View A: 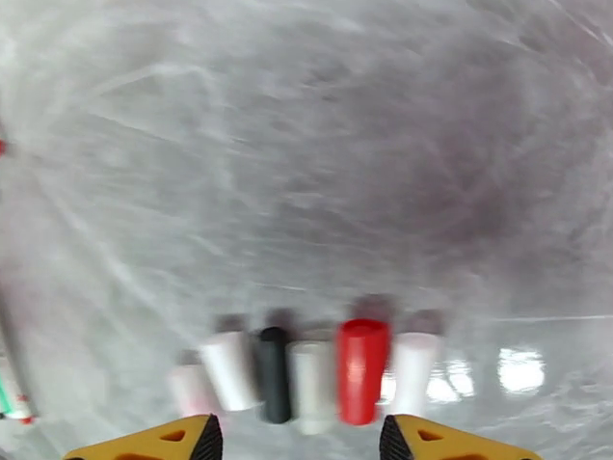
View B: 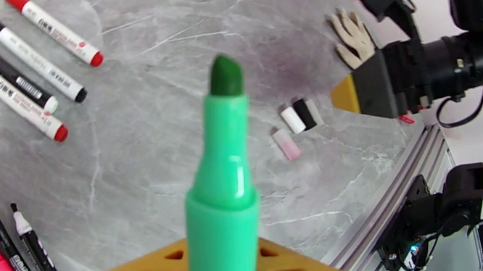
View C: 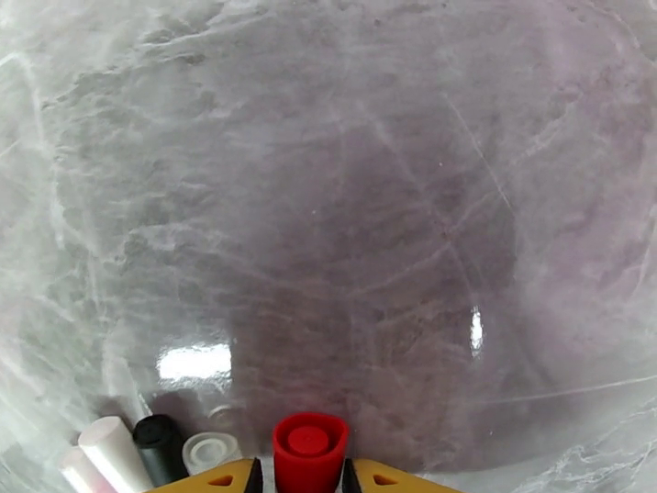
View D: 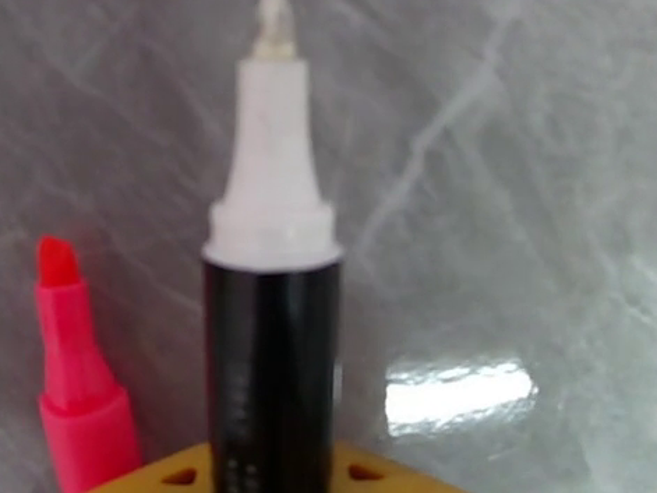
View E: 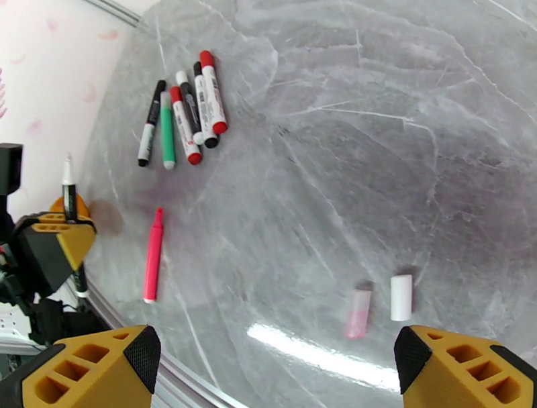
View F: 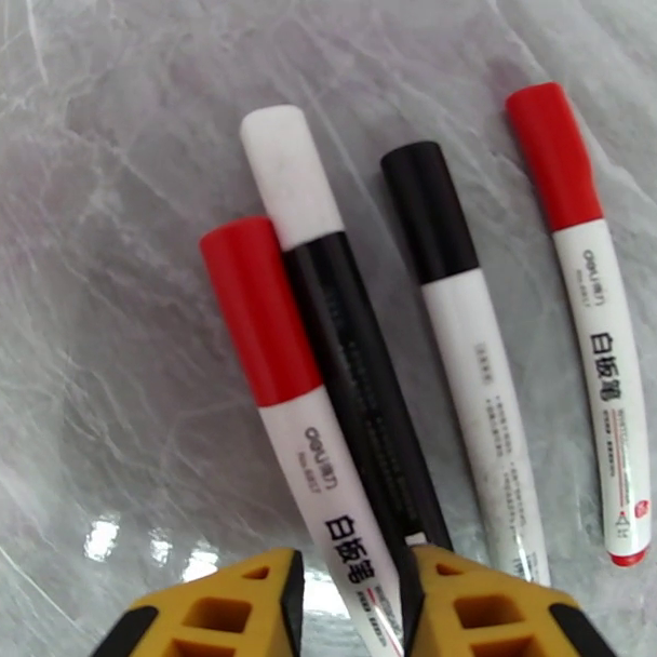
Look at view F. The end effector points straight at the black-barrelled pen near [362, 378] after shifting 0.0 inches to the left and 1.4 inches up.
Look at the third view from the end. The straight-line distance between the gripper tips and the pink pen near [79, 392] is 1.5 inches.
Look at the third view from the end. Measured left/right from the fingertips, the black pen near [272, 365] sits 0.1 inches to the left.
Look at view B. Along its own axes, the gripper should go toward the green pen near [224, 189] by 0.1 inches to the left and 1.9 inches up.
